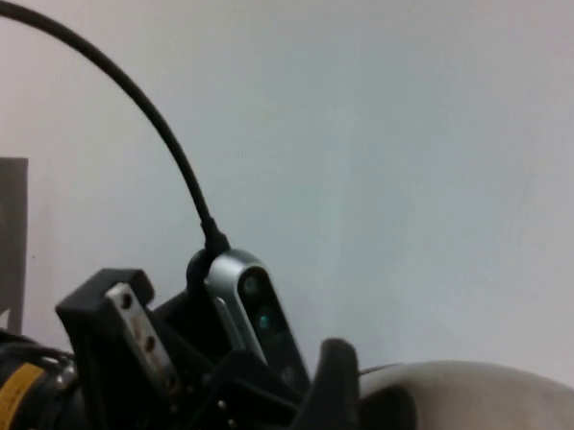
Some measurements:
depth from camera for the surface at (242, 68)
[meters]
~0.57m
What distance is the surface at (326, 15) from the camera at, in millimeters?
~551mm
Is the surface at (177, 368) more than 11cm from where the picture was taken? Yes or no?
Yes
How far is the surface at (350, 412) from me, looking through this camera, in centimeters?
~9cm
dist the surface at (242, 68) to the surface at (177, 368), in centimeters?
~43cm
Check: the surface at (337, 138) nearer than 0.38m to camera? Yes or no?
No
